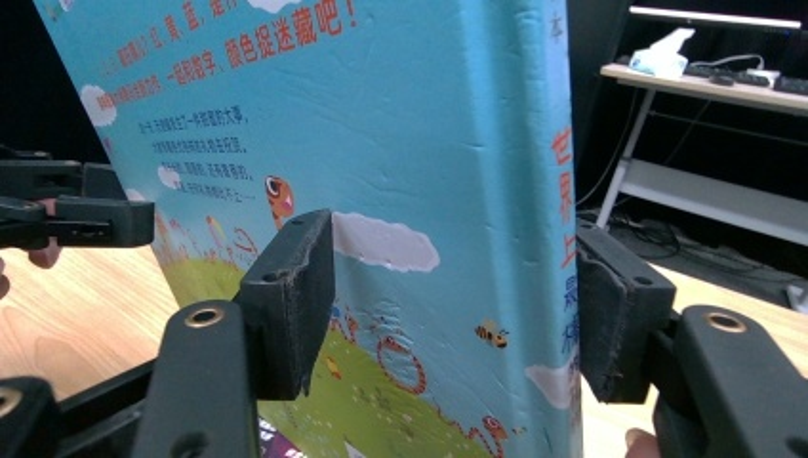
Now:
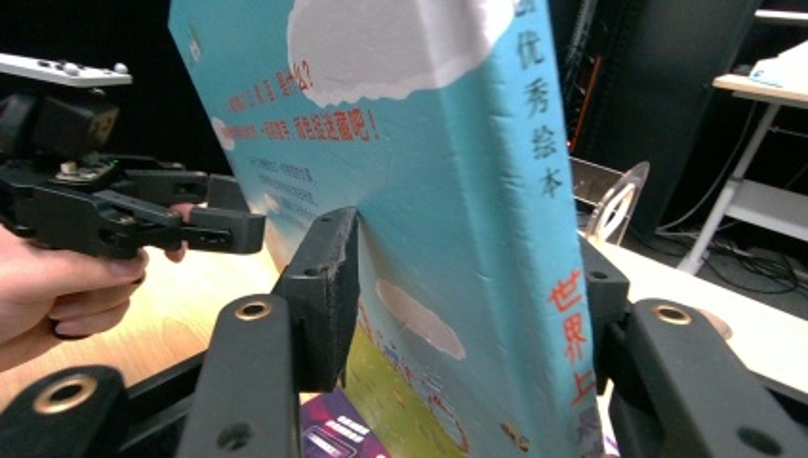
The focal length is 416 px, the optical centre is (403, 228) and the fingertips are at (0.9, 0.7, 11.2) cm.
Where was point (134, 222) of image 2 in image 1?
out of view
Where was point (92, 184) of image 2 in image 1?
out of view
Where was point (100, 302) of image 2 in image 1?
out of view
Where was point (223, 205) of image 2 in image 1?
[102, 195]
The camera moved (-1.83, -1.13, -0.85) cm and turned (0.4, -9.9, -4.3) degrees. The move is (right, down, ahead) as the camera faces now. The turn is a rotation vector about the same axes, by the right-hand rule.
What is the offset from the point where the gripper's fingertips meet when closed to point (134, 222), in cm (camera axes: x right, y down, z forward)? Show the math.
In image 1: out of view, so can't triangulate
Estimated depth: about 19.8 cm
Right of the camera = (x - centre x) * depth / focal length = (134 - 403) * 19.8 / 416 = -12.8 cm
Down from the camera = (y - centre y) * depth / focal length = (222 - 228) * 19.8 / 416 = -0.3 cm
Offset = (right, down, depth) - fingertips = (-12.8, -0.3, 19.8) - (0.9, 0.7, 11.2) = (-13.7, -1.0, 8.6) cm
Is that point where the fingertips would close? no
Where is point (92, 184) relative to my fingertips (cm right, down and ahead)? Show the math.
In image 1: out of view, so can't triangulate
Estimated depth: about 21.5 cm
Right of the camera: about -16.3 cm
Down from the camera: about -2.3 cm
Offset = (right, down, depth) - fingertips = (-16.3, -2.3, 21.5) - (0.9, 0.7, 11.2) = (-17.2, -3.0, 10.3) cm
Is that point where the fingertips would close? no
